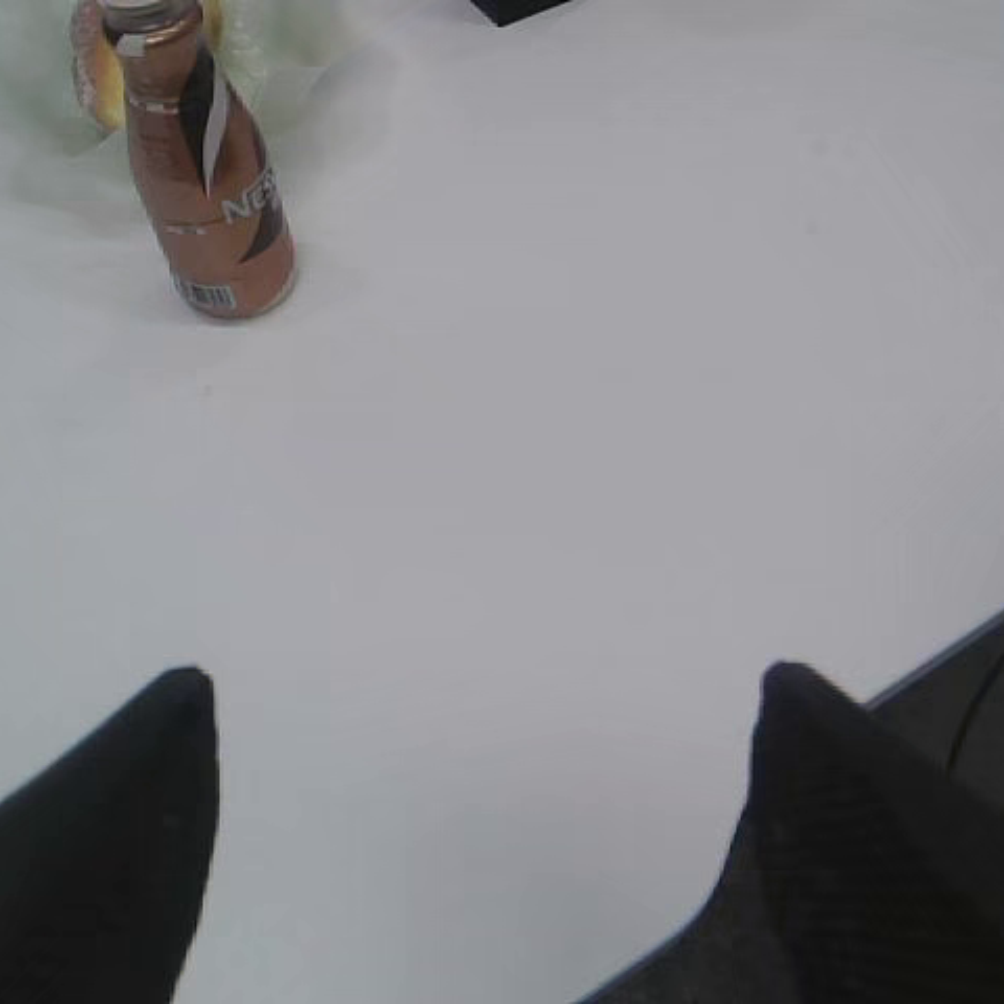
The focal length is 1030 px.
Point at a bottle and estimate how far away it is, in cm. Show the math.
Pixel: (201, 166)
Edge pixels: (135, 172), (258, 131)
Apparent span = √((258 - 135)² + (172 - 131)²) = 130 px
Physical span ≈ 5.2 cm
Distance = focal length · physical span / apparent span = 1030 · 5.2 / 130 = 41.2 cm
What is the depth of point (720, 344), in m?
0.45
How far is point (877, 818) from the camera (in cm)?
8.8
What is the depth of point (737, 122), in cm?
53.6
